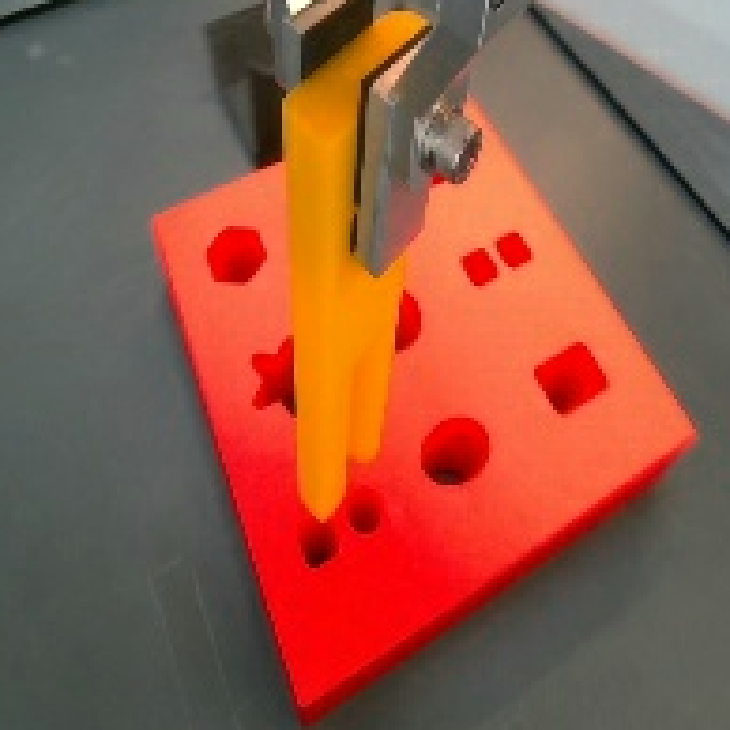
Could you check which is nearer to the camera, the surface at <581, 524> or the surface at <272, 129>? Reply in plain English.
In the comparison between the surface at <581, 524> and the surface at <272, 129>, the closer to the camera is the surface at <581, 524>.
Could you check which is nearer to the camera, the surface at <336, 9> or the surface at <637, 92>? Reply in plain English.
In the comparison between the surface at <336, 9> and the surface at <637, 92>, the closer to the camera is the surface at <336, 9>.
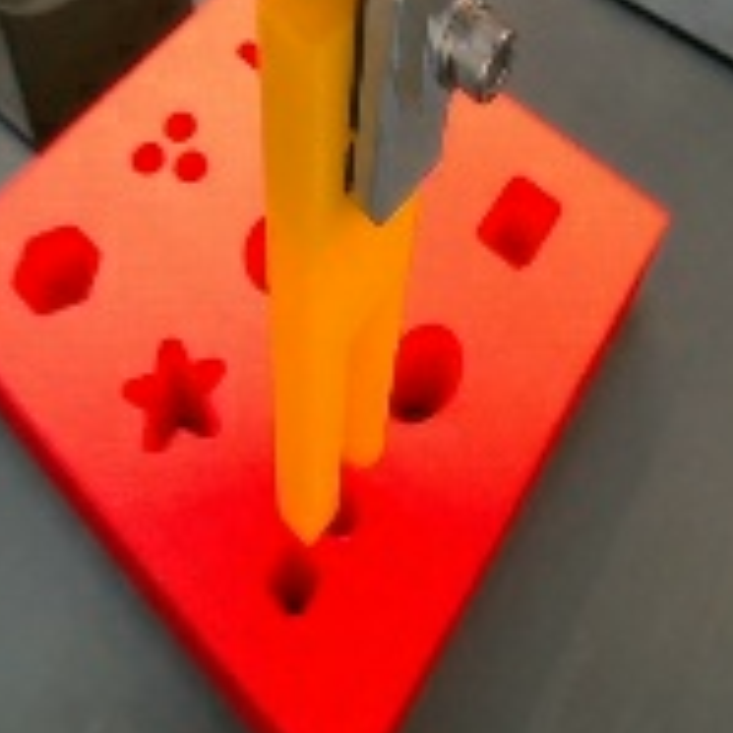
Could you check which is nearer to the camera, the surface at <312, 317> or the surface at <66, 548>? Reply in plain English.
In the comparison between the surface at <312, 317> and the surface at <66, 548>, the closer to the camera is the surface at <312, 317>.
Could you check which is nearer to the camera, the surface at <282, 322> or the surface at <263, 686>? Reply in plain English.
In the comparison between the surface at <282, 322> and the surface at <263, 686>, the closer to the camera is the surface at <282, 322>.
